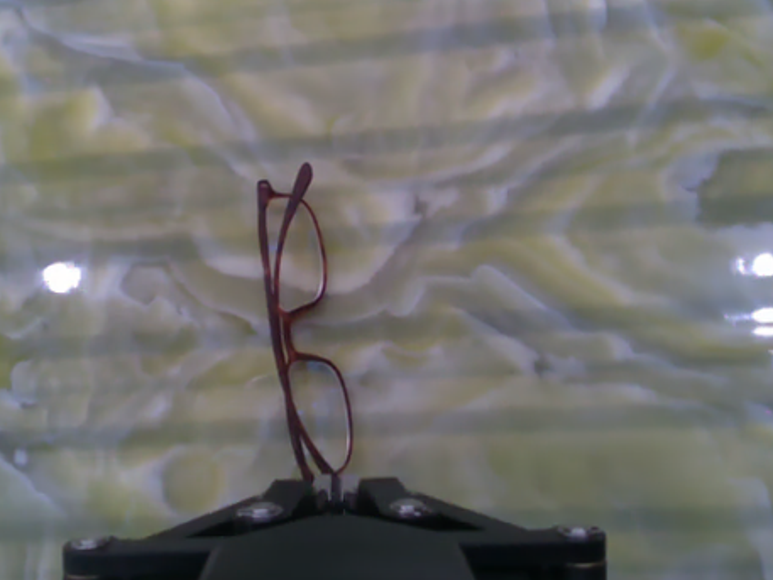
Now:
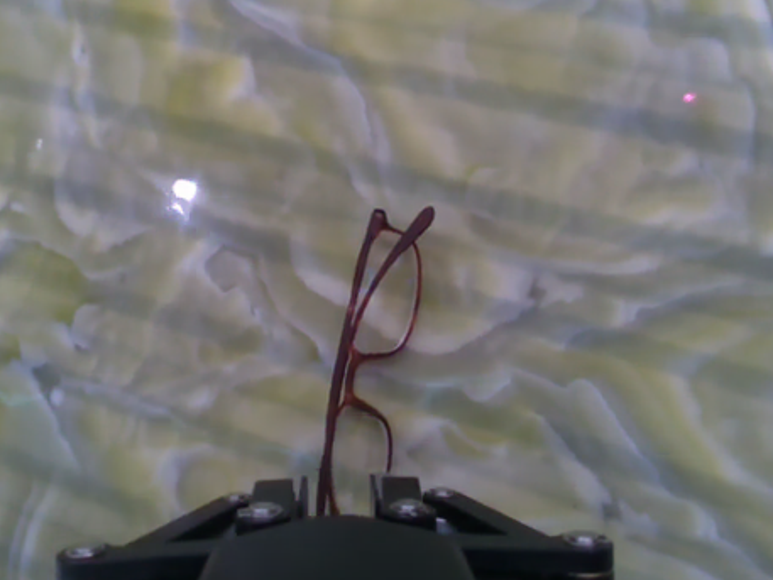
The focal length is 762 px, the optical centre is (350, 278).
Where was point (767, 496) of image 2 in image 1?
[659, 305]
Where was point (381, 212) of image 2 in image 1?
[264, 182]
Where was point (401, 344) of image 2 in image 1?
[321, 291]
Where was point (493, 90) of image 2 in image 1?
[324, 47]
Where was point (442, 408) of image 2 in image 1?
[375, 333]
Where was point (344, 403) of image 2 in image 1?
[289, 361]
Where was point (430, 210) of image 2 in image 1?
[307, 166]
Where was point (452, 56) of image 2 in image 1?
[279, 29]
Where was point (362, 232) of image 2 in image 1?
[254, 206]
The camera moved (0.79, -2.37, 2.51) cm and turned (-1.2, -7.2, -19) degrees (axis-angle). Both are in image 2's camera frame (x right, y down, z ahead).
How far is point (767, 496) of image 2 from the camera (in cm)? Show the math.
Same point in image 1: (659, 305)
Lens distortion: small
Without the rotation = (659, 305) rotated by (1.2, 7.2, 19) degrees = (749, 412)
Shift in y = 412 − 496 = -84 px
Pixels from centre = 412 − 278 = 134 px
Depth = (focal length × move down − pixels from centre × move ahead) ÷ shift = (762 × (-2.37) − 134 × 2.51) ÷ (-84) = (-1805.94 − 336.34) ÷ (-84) = -2142.28 ÷ (-84) = 25.5 cm
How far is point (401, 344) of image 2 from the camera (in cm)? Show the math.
Same point in image 1: (321, 291)
Lens distortion: small
Without the rotation = (321, 291) rotated by (1.2, 7.2, 19) degrees = (415, 281)
Shift in y = 281 − 344 = -63 px
Pixels from centre = 281 − 278 = 3 px
Depth = (focal length × move down − pixels from centre × move ahead) ÷ shift = (762 × (-2.37) − 3 × 2.51) ÷ (-63) = (-1805.94 − 7.53) ÷ (-63) = -1813.47 ÷ (-63) = 28.8 cm
